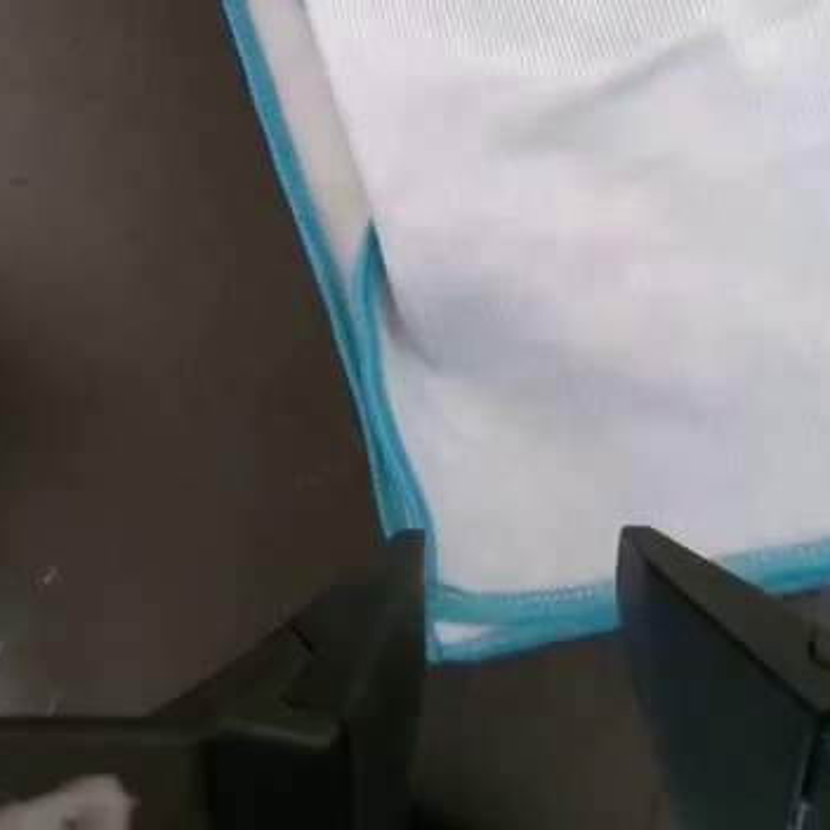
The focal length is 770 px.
**The towel @ <755, 248>, relative to the gripper: left side or right side?**
Right

**Along the tool's pointing axis, how far past the tip is the towel @ <755, 248> in centimeters?**
6.6 centimetres

**Along the gripper frame's vertical axis, how far is the towel @ <755, 248> from where the gripper points in centimeters?**
Up: 3.5 centimetres

